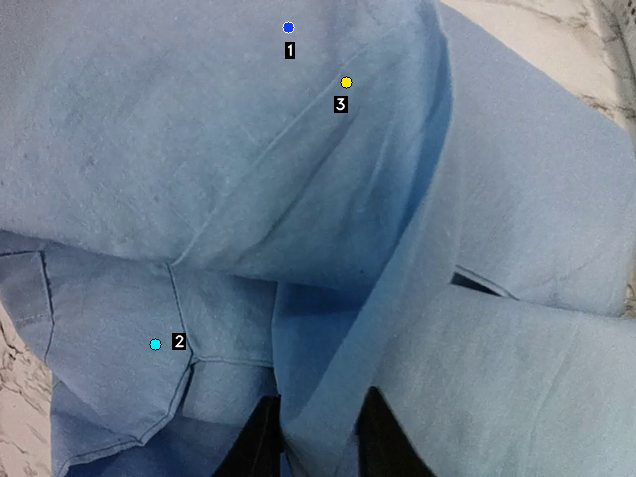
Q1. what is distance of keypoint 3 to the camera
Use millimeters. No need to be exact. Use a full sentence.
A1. In this image, the depth of keypoint 3 is roughly 127 mm.

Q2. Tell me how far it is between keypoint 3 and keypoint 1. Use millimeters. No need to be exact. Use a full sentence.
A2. distance from keypoint 3 to keypoint 1 is roughly 36 mm

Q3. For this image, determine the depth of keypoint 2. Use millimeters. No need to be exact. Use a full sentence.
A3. The picture puts keypoint 2 at a depth of 131 mm.

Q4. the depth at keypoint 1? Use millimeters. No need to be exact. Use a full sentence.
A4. The camera sees keypoint 1 at a depth of 127 mm.

